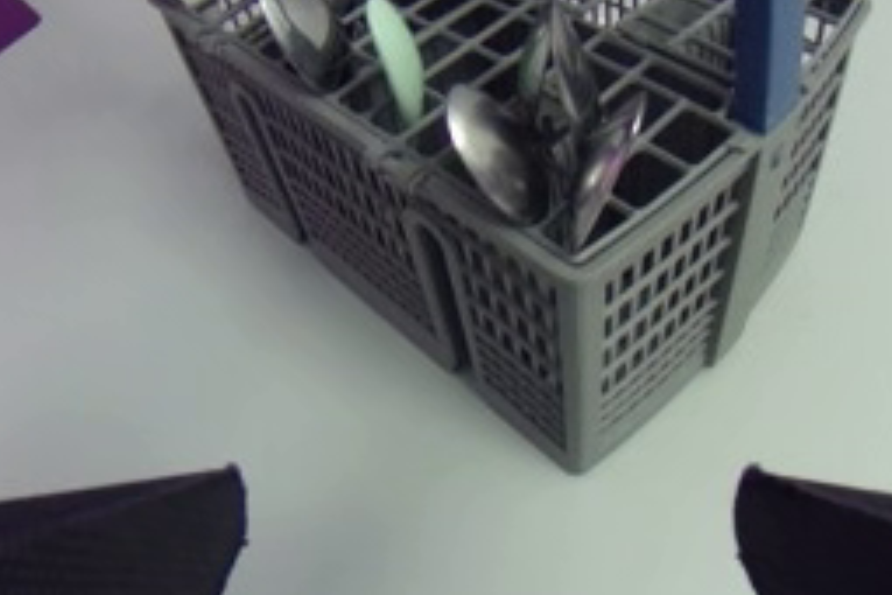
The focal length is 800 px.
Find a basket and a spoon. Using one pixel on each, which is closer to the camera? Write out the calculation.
Basket: at (575, 330), depth ~ 19.2 cm
Spoon: at (498, 148), depth ~ 16.9 cm
Comparison: 16.9 < 19.2
Closer to the camera: spoon
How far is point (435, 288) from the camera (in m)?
0.249
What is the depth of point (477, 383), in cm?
27.8
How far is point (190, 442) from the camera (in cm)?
28.9
